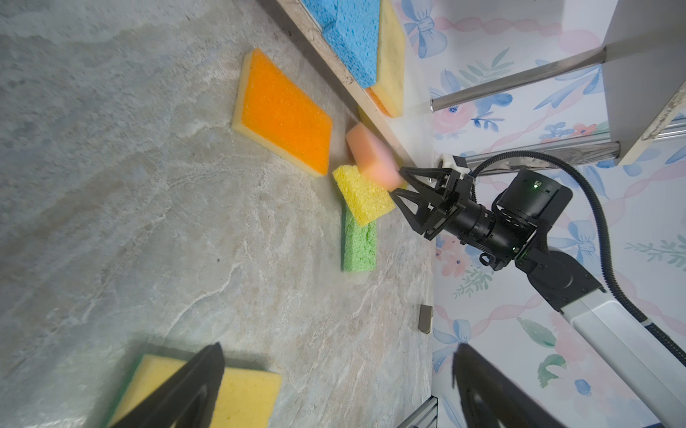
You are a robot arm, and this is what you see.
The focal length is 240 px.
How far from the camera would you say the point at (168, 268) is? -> 16.8 cm
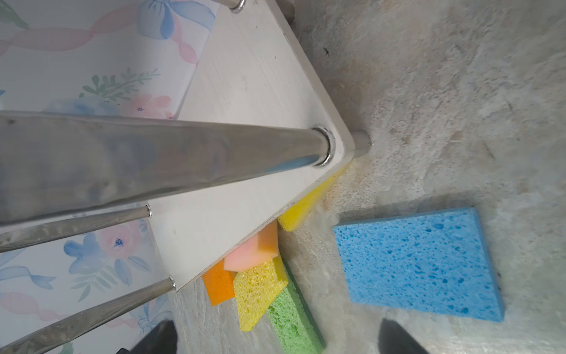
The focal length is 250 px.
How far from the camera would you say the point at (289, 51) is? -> 20.3 cm
